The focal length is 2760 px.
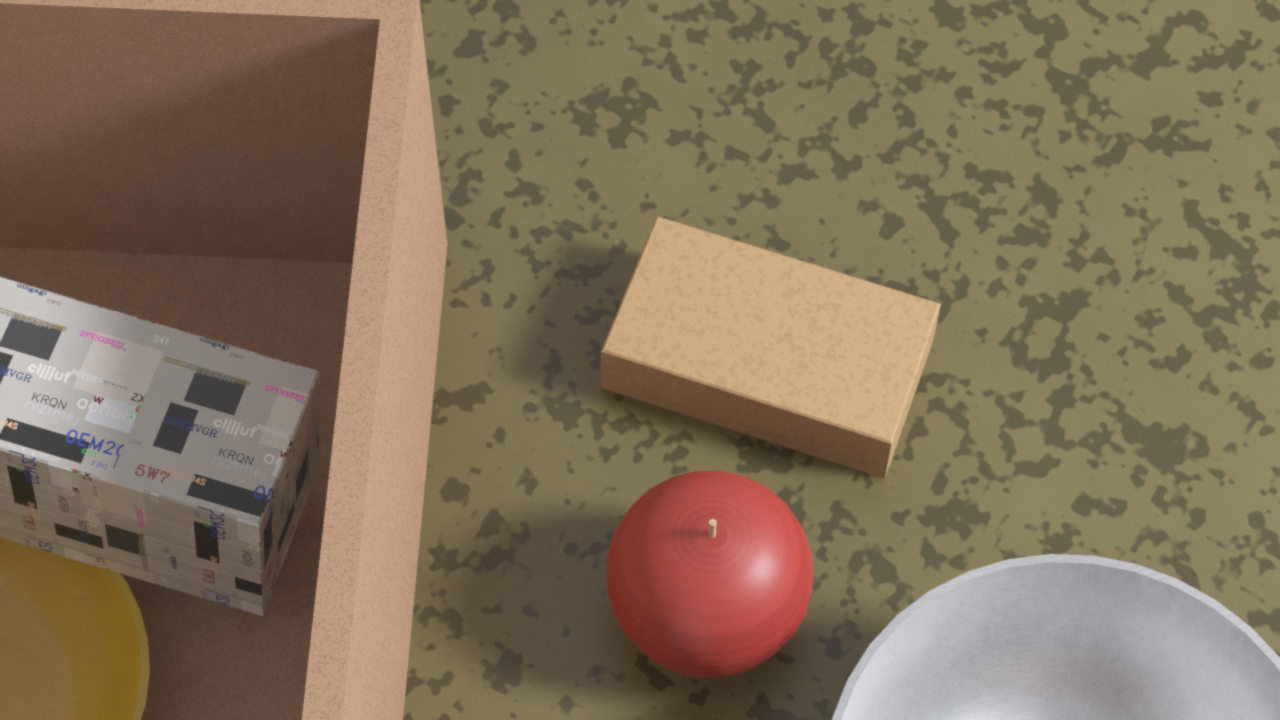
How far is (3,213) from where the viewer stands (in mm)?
1055

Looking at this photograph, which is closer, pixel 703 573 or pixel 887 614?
pixel 703 573

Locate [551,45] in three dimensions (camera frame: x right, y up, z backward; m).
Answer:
(-0.036, 0.129, -1.127)

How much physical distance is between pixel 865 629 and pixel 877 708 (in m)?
0.059

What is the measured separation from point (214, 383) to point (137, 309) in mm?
139

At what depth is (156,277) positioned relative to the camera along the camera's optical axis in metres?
1.072

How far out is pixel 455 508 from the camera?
1.030m

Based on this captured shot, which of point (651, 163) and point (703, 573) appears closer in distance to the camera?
point (703, 573)

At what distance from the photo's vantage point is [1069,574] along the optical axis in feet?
3.134

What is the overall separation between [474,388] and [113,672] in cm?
17.5

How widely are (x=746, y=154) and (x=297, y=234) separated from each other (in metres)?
0.183

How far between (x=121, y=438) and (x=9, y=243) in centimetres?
18.1

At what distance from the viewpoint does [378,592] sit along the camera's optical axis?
2.930ft

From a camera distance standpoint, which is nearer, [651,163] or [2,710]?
[2,710]

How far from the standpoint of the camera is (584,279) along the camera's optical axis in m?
1.076

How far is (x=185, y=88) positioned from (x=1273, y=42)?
45.0 centimetres

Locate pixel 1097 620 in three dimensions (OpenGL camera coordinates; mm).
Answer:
(161, -92, -970)

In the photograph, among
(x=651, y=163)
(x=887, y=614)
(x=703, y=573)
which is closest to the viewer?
(x=703, y=573)

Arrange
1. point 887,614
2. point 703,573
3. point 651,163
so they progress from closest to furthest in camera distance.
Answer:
point 703,573 < point 887,614 < point 651,163

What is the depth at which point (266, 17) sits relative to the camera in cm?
93.0

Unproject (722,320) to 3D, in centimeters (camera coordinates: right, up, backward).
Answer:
(3.1, 1.5, -103.2)

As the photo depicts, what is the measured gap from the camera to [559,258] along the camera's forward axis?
1.080 metres

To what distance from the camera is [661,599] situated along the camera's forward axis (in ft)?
3.118
